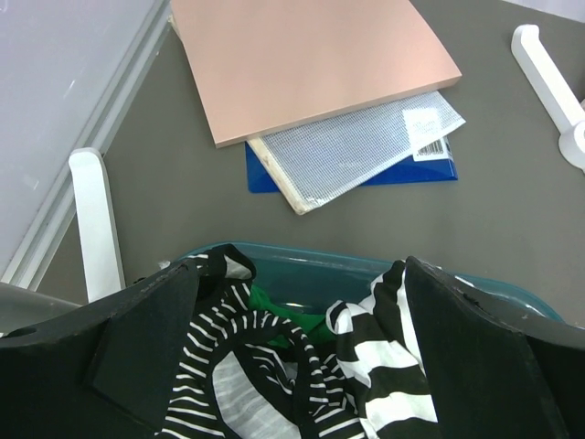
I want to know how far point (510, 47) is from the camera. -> approx. 50 cm
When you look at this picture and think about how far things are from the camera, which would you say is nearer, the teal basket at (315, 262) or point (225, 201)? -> the teal basket at (315, 262)
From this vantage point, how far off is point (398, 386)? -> approx. 23 cm
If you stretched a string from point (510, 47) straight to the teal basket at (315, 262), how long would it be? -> approx. 46 cm
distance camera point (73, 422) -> approx. 7 cm
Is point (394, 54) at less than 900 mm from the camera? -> yes
